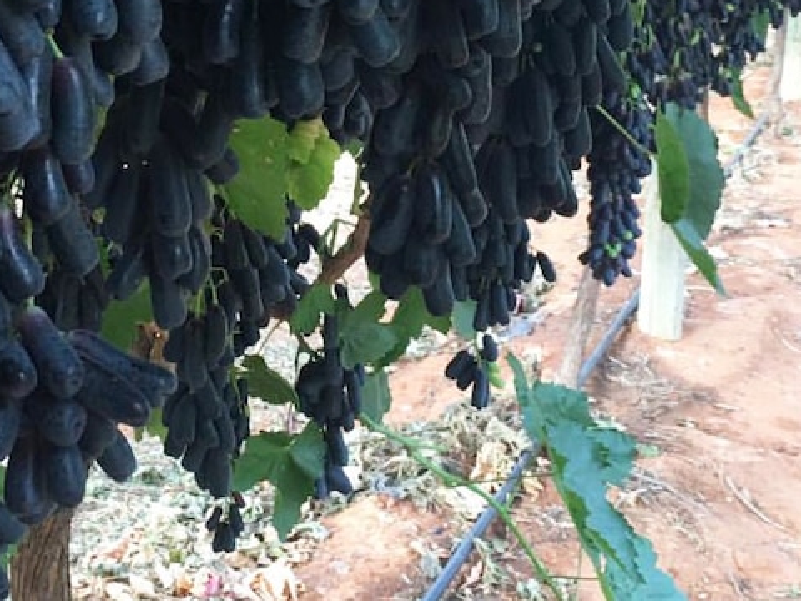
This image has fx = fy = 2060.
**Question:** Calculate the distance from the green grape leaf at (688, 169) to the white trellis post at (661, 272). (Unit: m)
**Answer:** 2.93 m

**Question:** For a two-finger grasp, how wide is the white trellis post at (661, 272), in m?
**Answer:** 0.10 m

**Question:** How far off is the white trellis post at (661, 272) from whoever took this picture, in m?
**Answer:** 4.70 m

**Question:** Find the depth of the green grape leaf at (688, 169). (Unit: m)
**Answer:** 1.82 m

